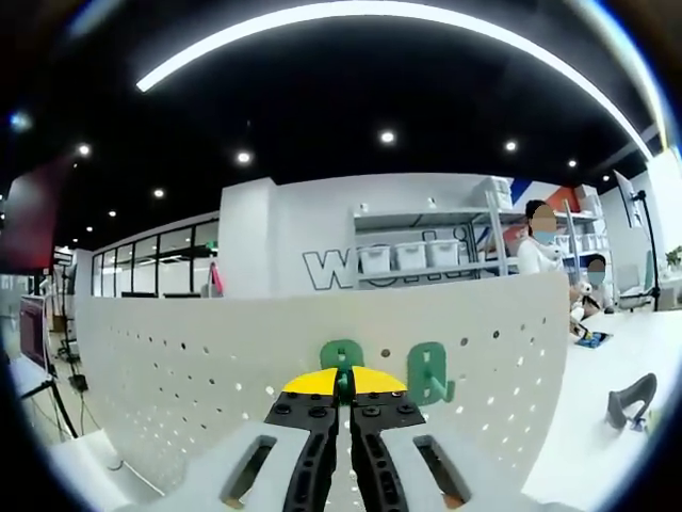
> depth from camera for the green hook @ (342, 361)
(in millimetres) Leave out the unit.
125
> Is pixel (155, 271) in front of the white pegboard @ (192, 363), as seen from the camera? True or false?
false
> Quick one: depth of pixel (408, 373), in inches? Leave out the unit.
4.9
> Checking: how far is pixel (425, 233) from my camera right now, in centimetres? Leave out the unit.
258.5
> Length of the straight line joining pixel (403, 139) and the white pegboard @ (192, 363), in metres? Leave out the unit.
2.939
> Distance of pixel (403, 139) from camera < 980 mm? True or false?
false
